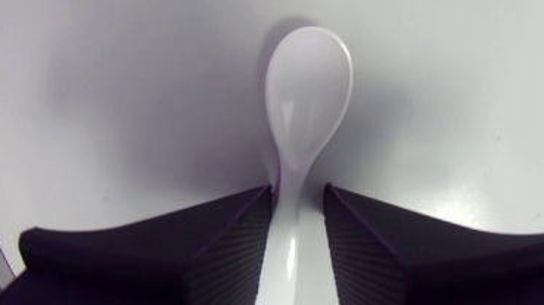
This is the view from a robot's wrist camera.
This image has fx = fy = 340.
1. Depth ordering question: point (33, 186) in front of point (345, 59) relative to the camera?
no
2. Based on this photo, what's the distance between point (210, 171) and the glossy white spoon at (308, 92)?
about 4.6 cm
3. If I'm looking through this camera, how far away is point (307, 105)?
about 11.0 cm
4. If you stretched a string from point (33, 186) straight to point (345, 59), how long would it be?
about 16.0 cm
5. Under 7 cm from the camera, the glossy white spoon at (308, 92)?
no
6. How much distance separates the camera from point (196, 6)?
about 11.3 cm
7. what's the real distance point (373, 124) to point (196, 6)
about 7.7 cm
